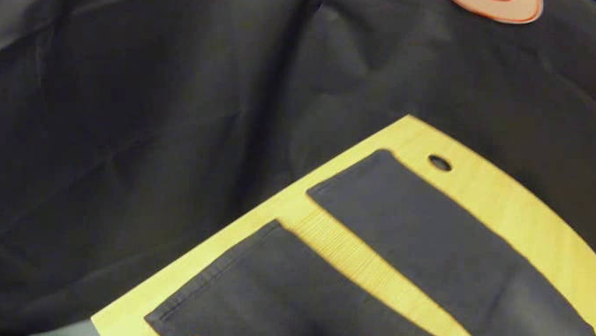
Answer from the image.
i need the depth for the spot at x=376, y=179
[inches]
around 16.9 inches
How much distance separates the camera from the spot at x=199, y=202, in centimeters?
around 83.3 centimeters
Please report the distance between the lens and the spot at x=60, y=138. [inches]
around 17.5 inches
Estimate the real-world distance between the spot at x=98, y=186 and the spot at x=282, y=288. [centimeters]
around 57.7 centimeters
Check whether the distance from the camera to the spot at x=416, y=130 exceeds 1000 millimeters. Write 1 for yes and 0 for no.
0
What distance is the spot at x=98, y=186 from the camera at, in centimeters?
around 58.0 centimeters
